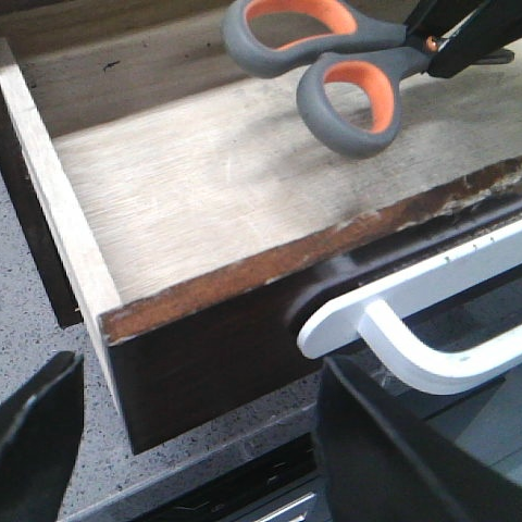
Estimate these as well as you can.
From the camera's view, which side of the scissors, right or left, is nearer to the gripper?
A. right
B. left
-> B
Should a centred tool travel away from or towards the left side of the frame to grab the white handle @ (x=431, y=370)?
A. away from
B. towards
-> A
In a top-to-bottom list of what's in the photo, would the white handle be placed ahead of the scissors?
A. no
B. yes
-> A
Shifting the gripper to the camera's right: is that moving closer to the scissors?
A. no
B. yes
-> B
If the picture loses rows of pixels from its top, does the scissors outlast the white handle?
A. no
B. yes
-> A
